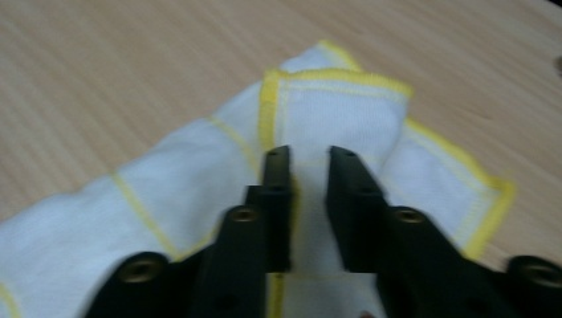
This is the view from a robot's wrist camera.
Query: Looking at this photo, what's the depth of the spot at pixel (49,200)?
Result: 0.096 metres
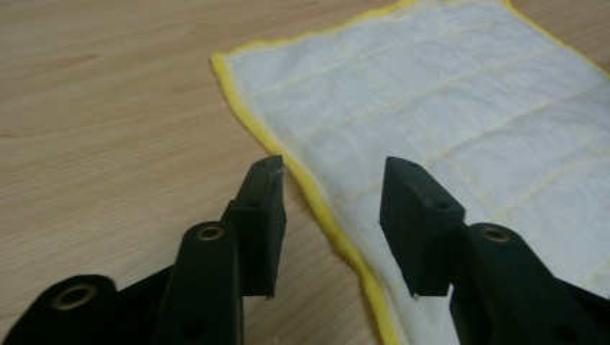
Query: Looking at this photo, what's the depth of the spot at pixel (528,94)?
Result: 0.226 metres
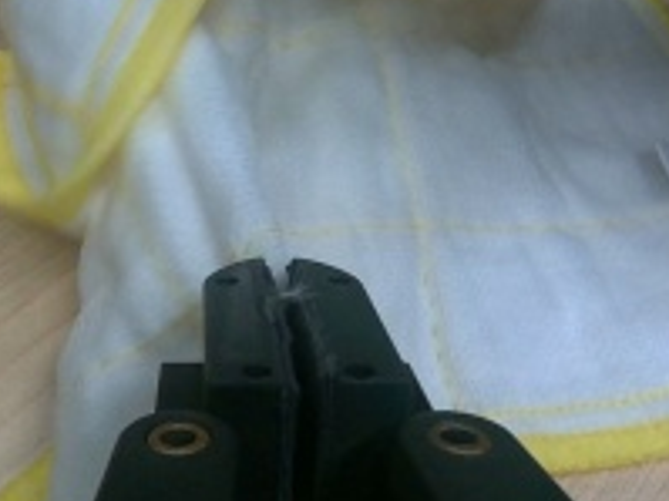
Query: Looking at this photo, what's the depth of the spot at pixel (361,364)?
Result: 0.079 metres
